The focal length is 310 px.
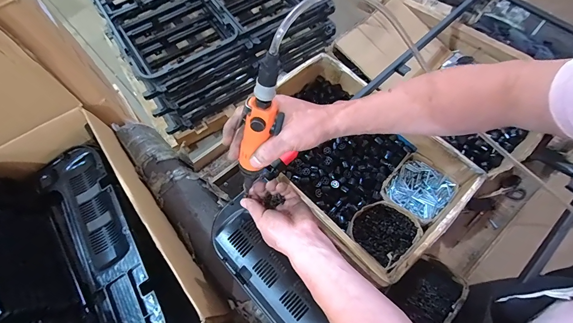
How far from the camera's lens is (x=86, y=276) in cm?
59.5

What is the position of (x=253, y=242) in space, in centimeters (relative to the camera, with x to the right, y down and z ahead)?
(-6.0, 14.9, 56.5)

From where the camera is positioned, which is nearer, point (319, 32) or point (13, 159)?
point (13, 159)

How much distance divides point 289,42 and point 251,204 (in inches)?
56.53

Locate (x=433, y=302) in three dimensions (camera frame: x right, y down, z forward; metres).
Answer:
(0.334, 0.322, 0.701)

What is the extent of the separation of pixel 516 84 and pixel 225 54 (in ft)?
4.315

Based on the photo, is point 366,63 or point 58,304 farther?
point 366,63

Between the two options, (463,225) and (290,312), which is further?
(463,225)

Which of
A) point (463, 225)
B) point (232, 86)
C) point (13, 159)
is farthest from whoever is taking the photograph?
point (232, 86)

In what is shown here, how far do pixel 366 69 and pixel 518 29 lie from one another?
41.9cm

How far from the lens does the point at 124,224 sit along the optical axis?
0.601 meters

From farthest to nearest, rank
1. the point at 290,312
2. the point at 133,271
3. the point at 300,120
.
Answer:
the point at 133,271
the point at 290,312
the point at 300,120

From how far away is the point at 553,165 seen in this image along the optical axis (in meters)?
0.853

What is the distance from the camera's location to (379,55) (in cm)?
90.1

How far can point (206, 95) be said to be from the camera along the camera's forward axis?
1606 mm

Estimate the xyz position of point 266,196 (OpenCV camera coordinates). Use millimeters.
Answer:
(-35, 62, 548)

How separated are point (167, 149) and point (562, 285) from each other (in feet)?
2.366

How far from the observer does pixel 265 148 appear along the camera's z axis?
40.9 cm

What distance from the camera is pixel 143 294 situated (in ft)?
1.816

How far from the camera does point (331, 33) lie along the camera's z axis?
172.1 cm

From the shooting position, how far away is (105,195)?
2.074ft

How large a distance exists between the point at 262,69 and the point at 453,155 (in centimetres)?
56.2

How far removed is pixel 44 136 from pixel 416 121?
2.471 feet
